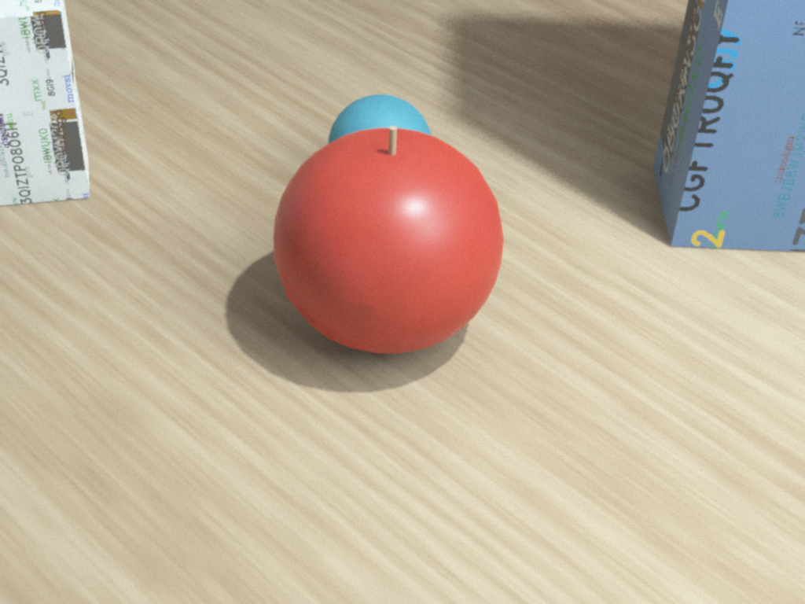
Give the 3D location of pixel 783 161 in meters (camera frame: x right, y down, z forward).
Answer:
(0.144, -0.053, 0.478)

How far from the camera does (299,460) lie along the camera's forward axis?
41.5 centimetres

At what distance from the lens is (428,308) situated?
414 mm

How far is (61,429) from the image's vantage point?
42.1cm

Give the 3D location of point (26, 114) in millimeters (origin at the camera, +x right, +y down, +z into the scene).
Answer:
(-144, -72, 484)

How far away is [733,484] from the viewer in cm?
41.5

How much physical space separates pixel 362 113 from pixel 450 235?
107mm

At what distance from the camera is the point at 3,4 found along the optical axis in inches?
18.17

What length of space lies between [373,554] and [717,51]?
0.214 m

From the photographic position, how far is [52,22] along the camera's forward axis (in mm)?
461

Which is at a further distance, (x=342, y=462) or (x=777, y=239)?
(x=777, y=239)

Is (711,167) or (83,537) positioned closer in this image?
(83,537)

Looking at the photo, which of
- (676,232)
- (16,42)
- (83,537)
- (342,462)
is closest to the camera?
(83,537)

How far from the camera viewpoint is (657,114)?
1.903ft

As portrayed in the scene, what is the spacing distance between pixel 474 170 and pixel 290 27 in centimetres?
22.8

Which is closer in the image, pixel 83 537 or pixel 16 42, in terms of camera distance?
pixel 83 537

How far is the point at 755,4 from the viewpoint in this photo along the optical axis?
0.435 m

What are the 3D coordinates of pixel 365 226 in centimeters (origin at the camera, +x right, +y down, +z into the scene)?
(-1.2, -2.4, 40.5)

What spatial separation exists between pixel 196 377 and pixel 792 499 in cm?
20.5

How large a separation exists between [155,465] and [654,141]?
27.5 cm

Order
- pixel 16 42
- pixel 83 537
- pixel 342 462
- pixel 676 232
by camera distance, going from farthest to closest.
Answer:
pixel 676 232 → pixel 16 42 → pixel 342 462 → pixel 83 537

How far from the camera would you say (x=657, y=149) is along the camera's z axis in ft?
1.770

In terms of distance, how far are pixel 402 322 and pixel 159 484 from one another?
0.094 metres
